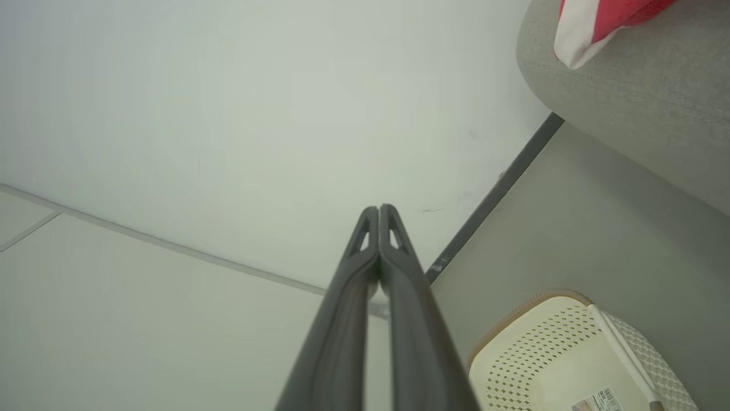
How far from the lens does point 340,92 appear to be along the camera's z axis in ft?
2.305

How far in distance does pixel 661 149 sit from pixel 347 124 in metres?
0.624

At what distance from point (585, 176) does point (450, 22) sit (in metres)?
0.453

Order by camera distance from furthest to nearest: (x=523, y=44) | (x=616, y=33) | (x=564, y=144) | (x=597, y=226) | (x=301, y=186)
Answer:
(x=301, y=186), (x=564, y=144), (x=597, y=226), (x=523, y=44), (x=616, y=33)

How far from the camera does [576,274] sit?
0.563m

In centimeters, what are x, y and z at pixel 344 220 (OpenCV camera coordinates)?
(-6.6, 5.3, 93.3)

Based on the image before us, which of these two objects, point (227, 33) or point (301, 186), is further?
point (301, 186)

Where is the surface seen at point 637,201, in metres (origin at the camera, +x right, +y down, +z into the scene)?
(0.496, -0.005, 0.495)

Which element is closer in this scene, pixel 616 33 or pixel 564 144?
pixel 616 33

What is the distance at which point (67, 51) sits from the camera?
62.5 cm

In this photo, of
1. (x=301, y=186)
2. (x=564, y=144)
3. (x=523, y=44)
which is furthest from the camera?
(x=301, y=186)

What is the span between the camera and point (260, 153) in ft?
2.626

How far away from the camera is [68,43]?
2.016ft

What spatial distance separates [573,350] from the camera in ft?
1.636

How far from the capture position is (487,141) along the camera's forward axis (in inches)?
30.29

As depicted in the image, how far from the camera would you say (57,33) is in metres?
0.601

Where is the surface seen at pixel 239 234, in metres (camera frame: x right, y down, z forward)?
(-0.429, 0.106, 0.971)

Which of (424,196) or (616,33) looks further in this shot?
(424,196)

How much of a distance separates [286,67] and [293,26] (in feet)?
0.294

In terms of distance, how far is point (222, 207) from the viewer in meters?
0.901

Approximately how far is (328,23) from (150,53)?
1.382 ft

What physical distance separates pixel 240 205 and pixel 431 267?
0.693 meters

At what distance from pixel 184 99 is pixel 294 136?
284 mm
